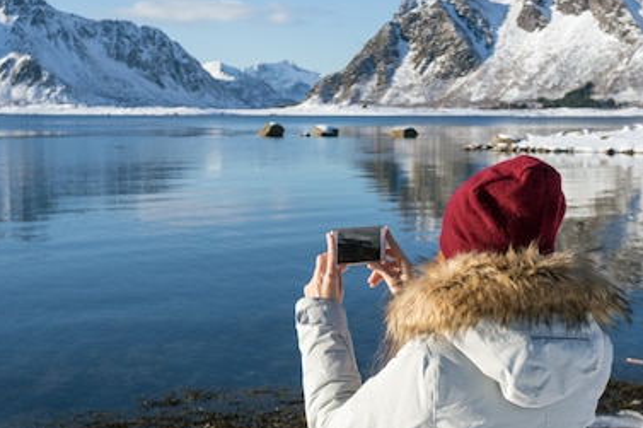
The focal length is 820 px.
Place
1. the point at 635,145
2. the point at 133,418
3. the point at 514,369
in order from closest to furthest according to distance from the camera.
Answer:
1. the point at 514,369
2. the point at 133,418
3. the point at 635,145

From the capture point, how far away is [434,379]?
263cm

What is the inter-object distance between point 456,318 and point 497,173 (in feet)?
1.77

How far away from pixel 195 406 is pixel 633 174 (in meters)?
41.1

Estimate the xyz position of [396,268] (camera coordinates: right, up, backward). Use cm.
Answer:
(32, -24, -353)

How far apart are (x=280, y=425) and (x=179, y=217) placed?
20.7 m

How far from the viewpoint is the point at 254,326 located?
1588 cm

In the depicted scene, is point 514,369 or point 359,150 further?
point 359,150

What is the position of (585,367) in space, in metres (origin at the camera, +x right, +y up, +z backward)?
(0.88, -0.51, -2.69)

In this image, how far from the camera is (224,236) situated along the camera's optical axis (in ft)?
87.3

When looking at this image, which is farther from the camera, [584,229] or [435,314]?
[584,229]

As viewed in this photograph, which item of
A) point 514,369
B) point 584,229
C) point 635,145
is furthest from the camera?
point 635,145

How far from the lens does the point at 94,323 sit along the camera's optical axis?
16153 millimetres

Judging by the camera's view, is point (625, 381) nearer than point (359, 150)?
Yes

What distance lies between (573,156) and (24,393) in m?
56.5

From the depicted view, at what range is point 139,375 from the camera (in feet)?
42.8

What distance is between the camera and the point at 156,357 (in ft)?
46.0

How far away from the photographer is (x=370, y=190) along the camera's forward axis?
4101cm

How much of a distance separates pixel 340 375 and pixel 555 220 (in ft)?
3.16

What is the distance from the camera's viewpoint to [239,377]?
12.9 meters

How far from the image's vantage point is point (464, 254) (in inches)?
110

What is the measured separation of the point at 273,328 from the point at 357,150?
196ft

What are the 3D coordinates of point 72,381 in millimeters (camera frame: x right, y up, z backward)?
(-3745, -2529, -12793)
